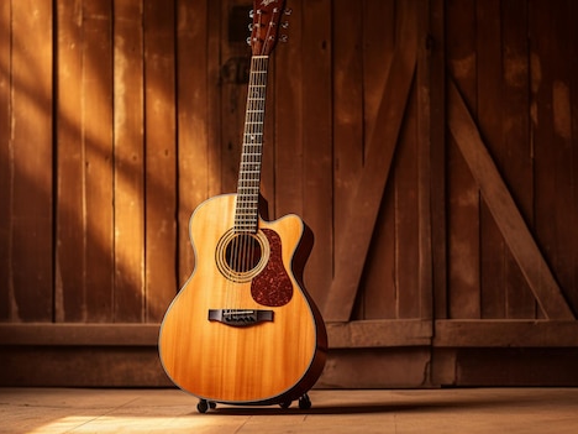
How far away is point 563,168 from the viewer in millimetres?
4469

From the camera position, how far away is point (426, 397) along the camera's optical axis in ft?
13.4

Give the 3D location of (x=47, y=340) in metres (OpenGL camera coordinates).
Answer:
(-1.14, -0.58, -4.58)

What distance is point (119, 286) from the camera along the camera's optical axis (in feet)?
15.2

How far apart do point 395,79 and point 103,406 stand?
1.99 m

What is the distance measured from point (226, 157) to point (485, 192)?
1.23 metres

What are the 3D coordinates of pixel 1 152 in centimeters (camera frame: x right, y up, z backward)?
(-139, 31, -471)

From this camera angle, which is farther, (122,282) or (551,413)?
(122,282)

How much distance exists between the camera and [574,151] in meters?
4.46

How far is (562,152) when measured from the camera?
4473 millimetres

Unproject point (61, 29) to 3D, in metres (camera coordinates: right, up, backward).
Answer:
(-1.11, 0.91, -4.71)

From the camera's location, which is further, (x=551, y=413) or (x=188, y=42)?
(x=188, y=42)

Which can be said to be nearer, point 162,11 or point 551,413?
point 551,413

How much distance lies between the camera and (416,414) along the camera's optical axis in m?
3.50

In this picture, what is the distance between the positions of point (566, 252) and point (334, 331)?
3.73ft

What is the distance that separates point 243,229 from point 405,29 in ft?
4.86

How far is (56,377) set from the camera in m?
4.60

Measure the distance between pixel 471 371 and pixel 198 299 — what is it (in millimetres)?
1493

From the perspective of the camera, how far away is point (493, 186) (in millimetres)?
4470

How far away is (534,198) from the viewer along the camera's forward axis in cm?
448

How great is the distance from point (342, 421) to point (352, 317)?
1188mm
